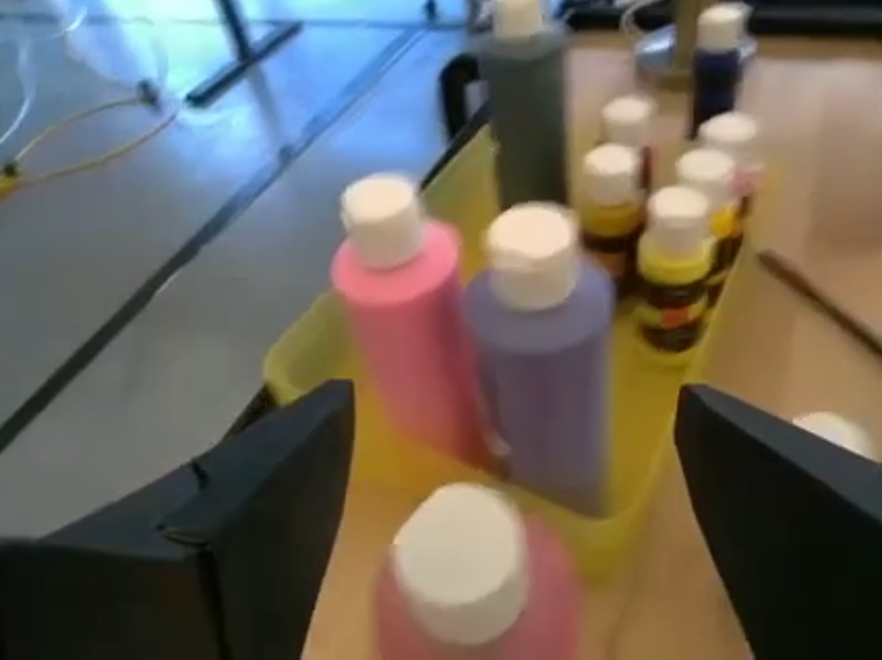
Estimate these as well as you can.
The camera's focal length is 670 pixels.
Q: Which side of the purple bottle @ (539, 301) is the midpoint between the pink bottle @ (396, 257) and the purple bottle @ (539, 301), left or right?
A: left
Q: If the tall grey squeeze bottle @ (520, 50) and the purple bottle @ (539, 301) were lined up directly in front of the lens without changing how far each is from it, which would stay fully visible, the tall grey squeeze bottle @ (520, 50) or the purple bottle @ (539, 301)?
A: the purple bottle
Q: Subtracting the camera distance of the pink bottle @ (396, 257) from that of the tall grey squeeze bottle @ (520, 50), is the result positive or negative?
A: positive
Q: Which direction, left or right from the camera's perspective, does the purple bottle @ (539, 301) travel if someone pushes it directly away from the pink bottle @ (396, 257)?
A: right
